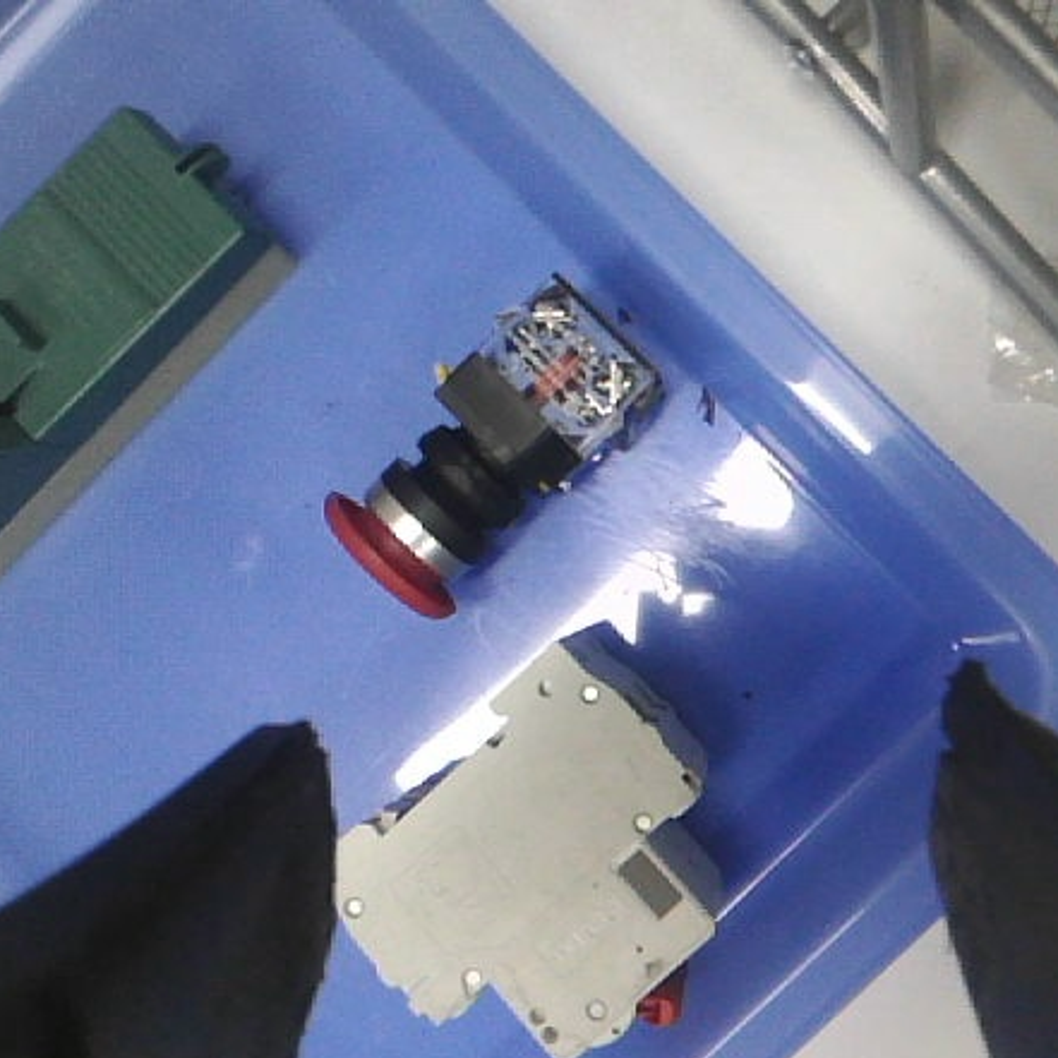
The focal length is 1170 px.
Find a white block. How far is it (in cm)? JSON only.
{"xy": [538, 876], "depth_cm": 24.8}
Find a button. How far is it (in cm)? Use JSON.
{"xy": [493, 459], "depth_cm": 25.4}
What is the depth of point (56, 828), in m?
0.304
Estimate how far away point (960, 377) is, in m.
0.275
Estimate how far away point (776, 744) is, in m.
0.275
